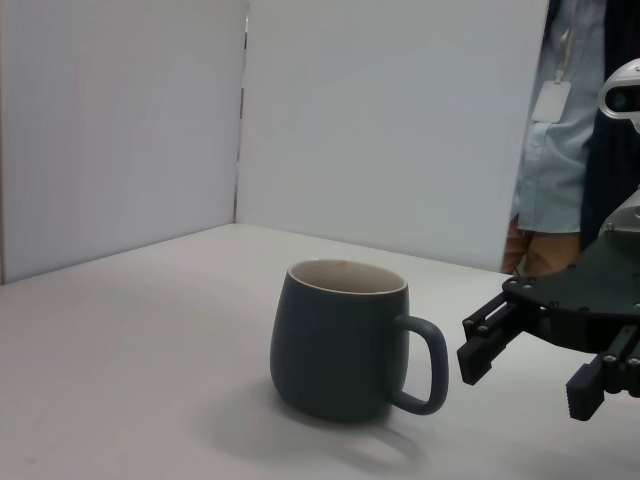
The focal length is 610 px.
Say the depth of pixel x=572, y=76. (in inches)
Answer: 54.5 inches
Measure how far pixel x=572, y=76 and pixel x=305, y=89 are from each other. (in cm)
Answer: 81.9 centimeters
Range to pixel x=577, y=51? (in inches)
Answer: 54.3 inches
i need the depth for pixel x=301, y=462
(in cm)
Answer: 34.4 centimeters
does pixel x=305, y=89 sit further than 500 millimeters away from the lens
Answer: yes
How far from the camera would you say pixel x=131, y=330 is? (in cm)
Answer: 50.4 centimeters
